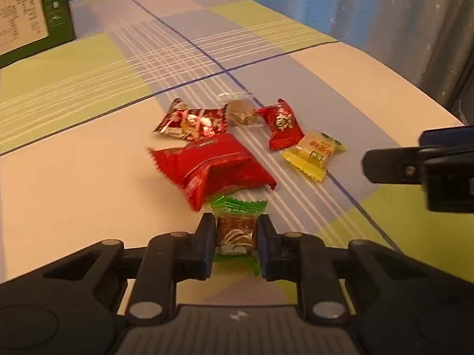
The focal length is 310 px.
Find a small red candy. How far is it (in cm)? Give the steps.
Pixel: (282, 127)
Edges: (269, 105), (289, 147)
Span in the image = sqrt((289 - 269)^2 + (147 - 105)^2) = 47 px
True span ≈ 3.4 cm
Depth = focal length * true span / span in the image = 310 * 3.4 / 47 = 22.4 cm
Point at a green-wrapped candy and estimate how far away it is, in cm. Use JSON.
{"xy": [237, 230], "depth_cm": 14.0}
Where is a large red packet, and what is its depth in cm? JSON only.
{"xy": [215, 169], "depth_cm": 17.0}
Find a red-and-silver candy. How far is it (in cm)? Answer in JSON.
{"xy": [190, 123], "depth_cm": 22.0}
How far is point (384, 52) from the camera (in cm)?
92.9
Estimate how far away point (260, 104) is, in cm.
26.0
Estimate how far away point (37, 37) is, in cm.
31.2
